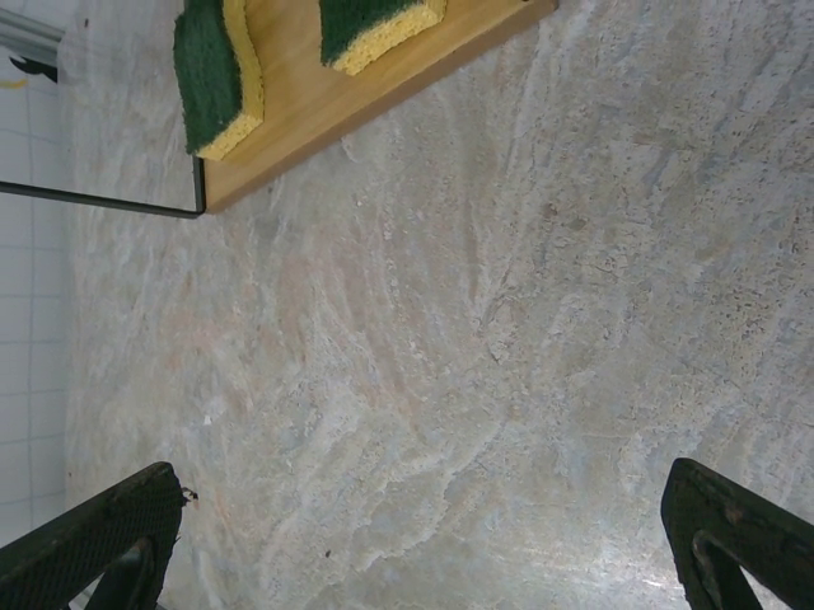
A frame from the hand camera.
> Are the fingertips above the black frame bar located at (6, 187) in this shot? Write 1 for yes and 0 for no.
0
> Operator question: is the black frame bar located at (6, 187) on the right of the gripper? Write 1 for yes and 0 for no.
0
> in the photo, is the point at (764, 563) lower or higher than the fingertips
lower
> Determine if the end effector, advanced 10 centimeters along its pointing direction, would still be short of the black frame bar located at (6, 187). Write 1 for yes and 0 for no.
1
